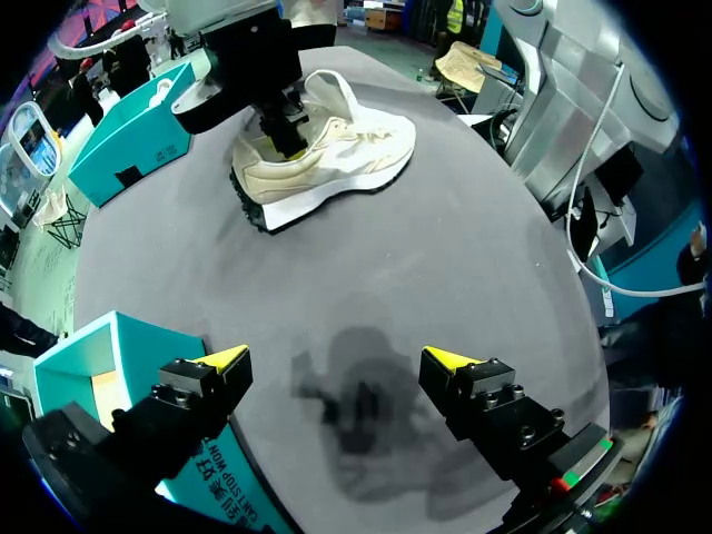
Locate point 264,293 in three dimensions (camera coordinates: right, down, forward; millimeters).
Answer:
(-98, 31, 263)

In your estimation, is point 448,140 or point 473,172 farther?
point 448,140

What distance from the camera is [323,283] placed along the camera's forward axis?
0.888 feet

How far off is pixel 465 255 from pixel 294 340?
0.244 meters

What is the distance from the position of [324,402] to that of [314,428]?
0.112ft

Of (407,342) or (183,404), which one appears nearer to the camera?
(183,404)

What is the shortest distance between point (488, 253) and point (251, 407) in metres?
0.366

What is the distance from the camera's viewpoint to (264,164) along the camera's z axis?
0.713ft

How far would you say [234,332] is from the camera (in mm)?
243

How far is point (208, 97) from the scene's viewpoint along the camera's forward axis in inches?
4.81

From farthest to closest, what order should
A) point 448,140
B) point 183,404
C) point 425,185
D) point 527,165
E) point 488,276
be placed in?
point 527,165 → point 448,140 → point 425,185 → point 488,276 → point 183,404

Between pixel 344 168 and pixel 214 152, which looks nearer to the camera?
pixel 344 168

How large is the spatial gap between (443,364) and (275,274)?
227 millimetres

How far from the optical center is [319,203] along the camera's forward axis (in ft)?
0.967

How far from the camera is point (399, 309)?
0.261 metres

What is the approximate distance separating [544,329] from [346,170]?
36.4cm

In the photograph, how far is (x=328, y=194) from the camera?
0.959 feet

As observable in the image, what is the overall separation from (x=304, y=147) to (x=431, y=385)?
24.8 centimetres

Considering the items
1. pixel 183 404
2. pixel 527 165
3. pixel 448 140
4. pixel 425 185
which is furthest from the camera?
pixel 527 165

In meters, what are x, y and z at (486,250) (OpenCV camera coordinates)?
(0.200, -0.023, 0.297)

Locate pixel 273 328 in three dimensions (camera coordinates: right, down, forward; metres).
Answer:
(-0.083, 0.069, 0.248)

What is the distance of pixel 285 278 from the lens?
0.890ft

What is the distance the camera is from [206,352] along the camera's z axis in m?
0.231
